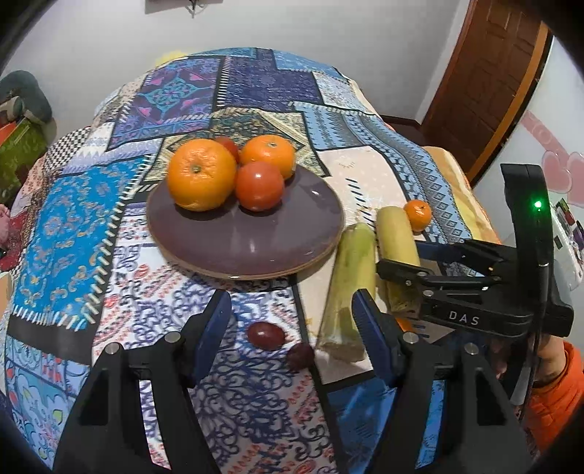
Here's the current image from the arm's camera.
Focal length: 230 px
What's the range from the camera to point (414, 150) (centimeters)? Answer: 29.9 cm.
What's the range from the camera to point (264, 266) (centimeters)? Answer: 16.3 cm.
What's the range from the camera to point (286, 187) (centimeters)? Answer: 25.3 cm.
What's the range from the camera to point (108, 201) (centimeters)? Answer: 19.5 cm.
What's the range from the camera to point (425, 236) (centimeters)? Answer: 23.3 cm.
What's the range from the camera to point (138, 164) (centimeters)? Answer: 25.1 cm.
